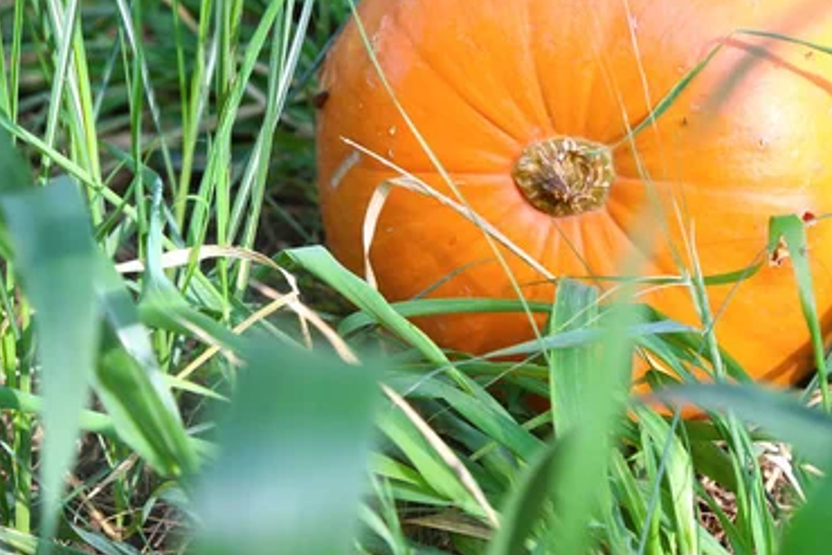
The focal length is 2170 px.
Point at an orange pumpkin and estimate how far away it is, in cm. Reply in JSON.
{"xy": [592, 68], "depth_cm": 87.8}
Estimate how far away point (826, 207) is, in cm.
88.5
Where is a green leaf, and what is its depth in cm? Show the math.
Pixel: (59, 317)
Edges: (50, 542), (55, 183)
Apparent size = √((55 - 50)² + (542 - 183)²) = 359 px
Physical size ≈ 9.8 cm
Depth = focal length × physical size / apparent size = 2170 × 9.8 / 359 = 59.2 cm
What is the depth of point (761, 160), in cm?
87.2
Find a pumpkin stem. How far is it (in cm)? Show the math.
Pixel: (565, 176)
Edges: (513, 174), (612, 176)
Apparent size = √((612 - 513)² + (176 - 174)²) = 99 px
Physical size ≈ 4.1 cm
Depth = focal length × physical size / apparent size = 2170 × 4.1 / 99 = 89.9 cm
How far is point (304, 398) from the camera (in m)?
0.540
